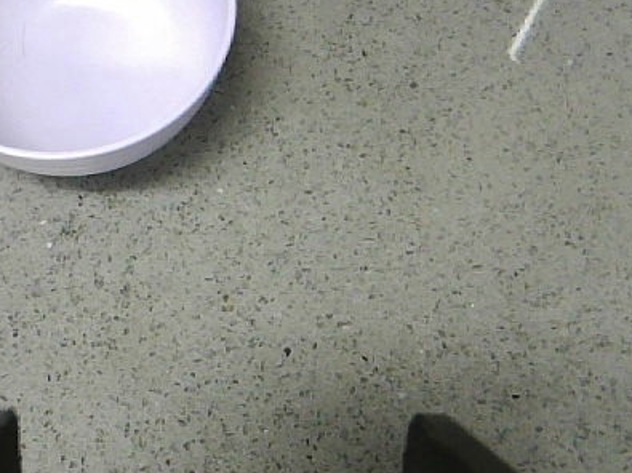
the bowl relative to gripper: 6.7 cm to the left, 4.3 cm up, 26.4 cm forward
